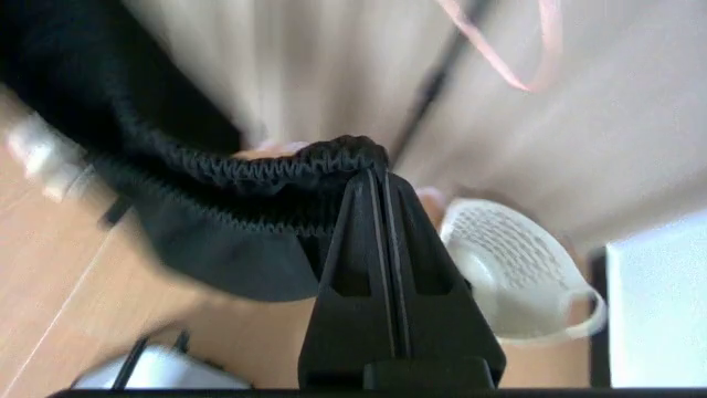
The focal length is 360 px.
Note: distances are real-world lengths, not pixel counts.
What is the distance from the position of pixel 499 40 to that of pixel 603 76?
0.222m

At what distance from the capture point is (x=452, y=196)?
1319 millimetres

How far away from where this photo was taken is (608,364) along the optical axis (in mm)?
1139

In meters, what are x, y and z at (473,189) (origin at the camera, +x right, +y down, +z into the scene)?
(0.418, -0.029, 1.239)

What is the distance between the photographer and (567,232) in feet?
4.392

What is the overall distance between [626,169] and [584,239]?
43.8 centimetres

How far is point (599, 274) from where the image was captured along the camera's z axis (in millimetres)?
1285

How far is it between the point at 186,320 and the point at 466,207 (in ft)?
2.902

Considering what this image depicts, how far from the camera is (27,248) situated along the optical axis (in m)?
1.055

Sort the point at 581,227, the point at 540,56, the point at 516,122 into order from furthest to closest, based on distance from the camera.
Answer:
the point at 581,227 > the point at 516,122 > the point at 540,56

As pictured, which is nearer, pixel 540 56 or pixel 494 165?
pixel 540 56

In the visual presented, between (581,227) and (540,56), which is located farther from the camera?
(581,227)

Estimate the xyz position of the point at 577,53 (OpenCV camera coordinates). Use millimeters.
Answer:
(443, -284, 703)

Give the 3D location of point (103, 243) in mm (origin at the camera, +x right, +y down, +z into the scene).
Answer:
(-771, 142, 1102)

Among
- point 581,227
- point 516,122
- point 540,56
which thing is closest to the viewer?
point 540,56

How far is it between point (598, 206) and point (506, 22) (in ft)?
2.412

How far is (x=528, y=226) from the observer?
1053 mm

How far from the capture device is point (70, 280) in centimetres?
104.3

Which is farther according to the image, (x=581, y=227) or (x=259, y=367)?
(x=581, y=227)

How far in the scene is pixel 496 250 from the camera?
47.30 inches

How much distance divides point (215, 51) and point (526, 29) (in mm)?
818

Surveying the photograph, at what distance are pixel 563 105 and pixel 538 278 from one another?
1.777 ft

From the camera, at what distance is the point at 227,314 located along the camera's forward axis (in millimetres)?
1081
